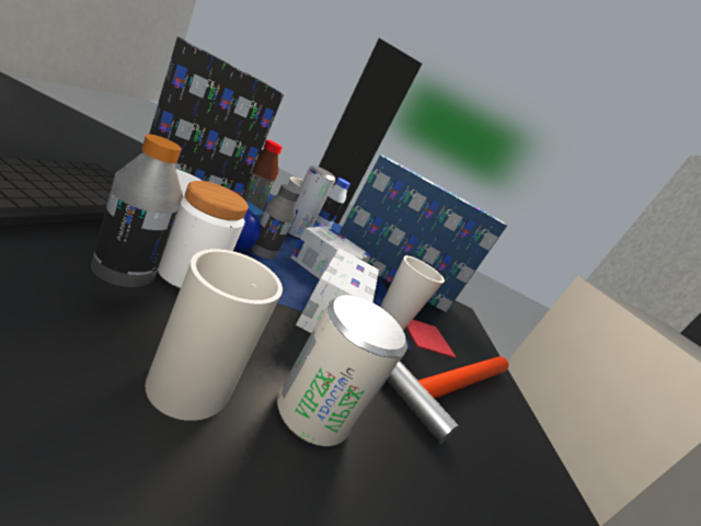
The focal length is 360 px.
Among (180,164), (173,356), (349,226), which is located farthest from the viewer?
(349,226)

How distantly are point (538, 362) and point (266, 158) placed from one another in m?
1.309

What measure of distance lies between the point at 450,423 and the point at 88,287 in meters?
0.376

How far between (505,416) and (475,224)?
1.103 ft

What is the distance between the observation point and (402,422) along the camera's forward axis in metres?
0.382

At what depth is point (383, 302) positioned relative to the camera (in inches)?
21.83

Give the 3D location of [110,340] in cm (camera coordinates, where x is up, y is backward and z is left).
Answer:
(-6.3, -29.6, 19.6)

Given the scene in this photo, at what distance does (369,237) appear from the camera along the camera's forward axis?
70.9 cm

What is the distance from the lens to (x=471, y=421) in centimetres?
44.5

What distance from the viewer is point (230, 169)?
576 millimetres

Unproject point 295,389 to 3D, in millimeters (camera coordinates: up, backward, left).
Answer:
(-104, -297, 45)

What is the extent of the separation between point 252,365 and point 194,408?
87 millimetres

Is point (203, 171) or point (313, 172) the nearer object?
point (203, 171)

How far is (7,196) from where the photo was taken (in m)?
0.363

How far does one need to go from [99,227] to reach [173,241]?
121 mm

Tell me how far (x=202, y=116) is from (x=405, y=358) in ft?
1.470

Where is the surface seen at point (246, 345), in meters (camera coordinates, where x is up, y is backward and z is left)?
(-0.059, -0.257, 0.073)

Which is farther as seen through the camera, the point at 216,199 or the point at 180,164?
the point at 180,164

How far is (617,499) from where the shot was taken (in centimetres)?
94.0

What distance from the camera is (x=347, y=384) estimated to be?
27.5cm

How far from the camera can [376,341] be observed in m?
0.272

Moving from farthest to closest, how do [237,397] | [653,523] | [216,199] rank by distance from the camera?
[653,523]
[216,199]
[237,397]
